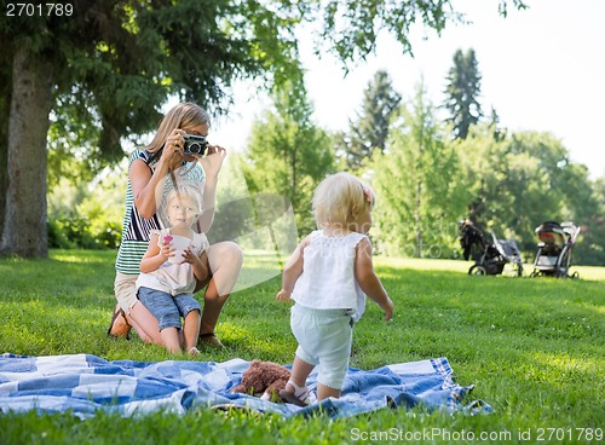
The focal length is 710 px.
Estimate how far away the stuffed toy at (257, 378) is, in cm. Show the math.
Opposite edges: (231, 391), (290, 372)
True size: about 28.7 cm
Apparent size = sqrt((290 - 231)^2 + (391 - 372)^2) = 62 px
Distance = focal length * true size / apparent size = 710 * 28.7 / 62 = 328.7 cm
